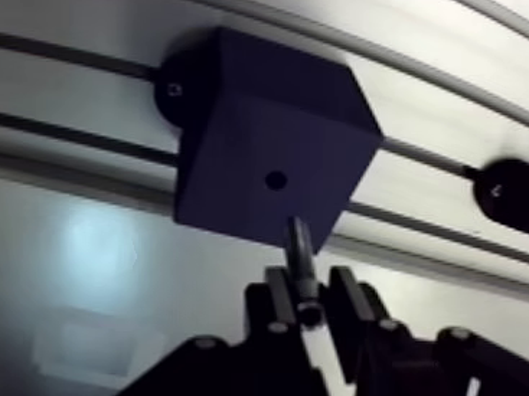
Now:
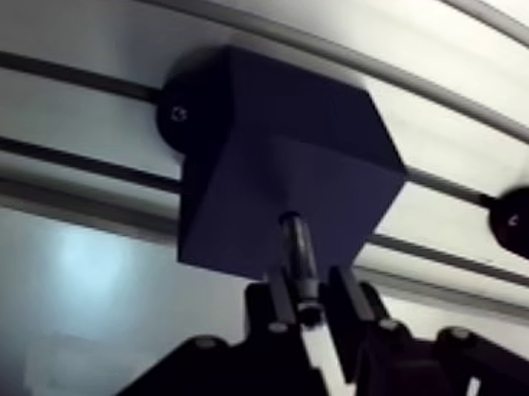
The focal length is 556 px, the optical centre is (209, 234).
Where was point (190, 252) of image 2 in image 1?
[186, 214]
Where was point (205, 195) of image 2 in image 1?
[195, 160]
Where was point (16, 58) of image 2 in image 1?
[26, 42]
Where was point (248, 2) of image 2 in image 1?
out of view
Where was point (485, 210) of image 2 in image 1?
[468, 182]
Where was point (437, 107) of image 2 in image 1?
[418, 82]
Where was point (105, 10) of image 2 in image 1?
out of view
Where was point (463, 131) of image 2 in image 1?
[444, 105]
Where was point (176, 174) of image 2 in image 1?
[174, 148]
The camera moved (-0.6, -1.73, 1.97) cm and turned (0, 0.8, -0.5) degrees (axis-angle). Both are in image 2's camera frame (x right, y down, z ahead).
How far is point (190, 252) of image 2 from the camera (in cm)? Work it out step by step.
Match in image 1: (186, 214)
Lens distortion: small
With the camera's turn undone = (186, 214) rotated by (0, -0.8, 0.5) degrees = (178, 214)
Disparity in y = 214 - 252 = -38 px
Pixels from centre = 214 - 234 = -20 px
Depth = (focal length * move down - pixels from centre * move ahead) / disparity = (556 * (-1.73) - (-20) * 1.97) / (-38) = (-961.88 - (-39.4)) / (-38) = -922.48 / (-38) = 24.3 cm
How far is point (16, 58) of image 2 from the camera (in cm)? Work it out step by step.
Match in image 1: (26, 42)
Lens distortion: too large to triangulate
Estimated depth: about 25.3 cm
